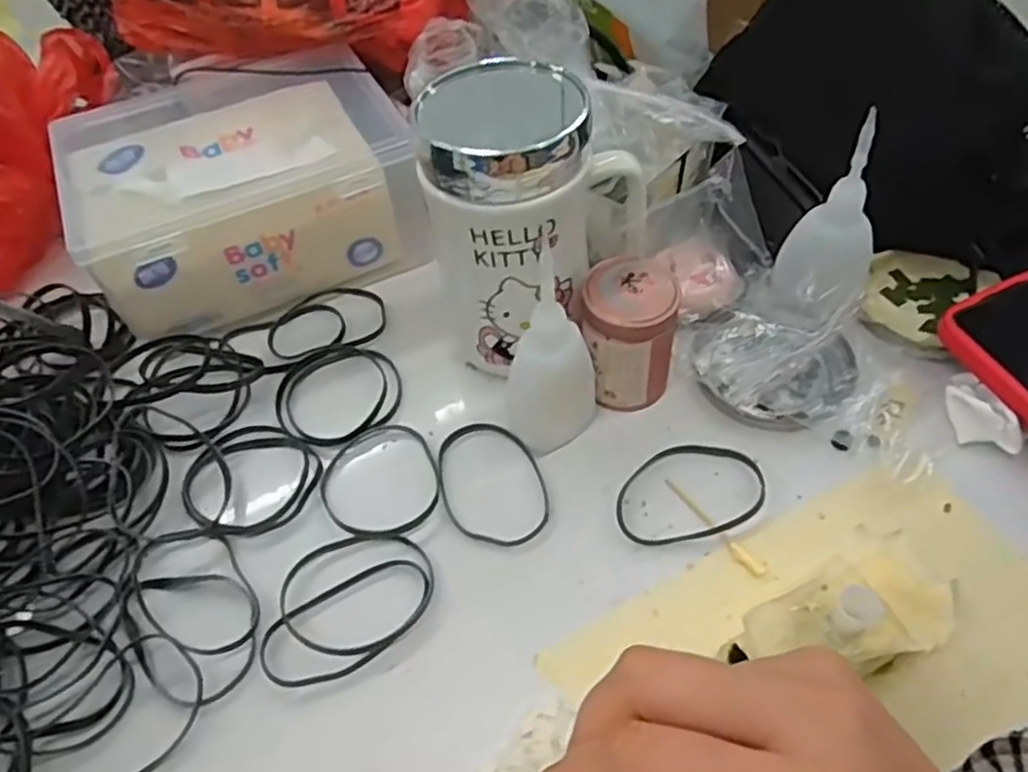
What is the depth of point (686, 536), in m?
0.340
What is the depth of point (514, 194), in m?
0.311
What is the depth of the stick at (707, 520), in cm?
33.1
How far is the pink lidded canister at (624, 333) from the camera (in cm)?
36.1
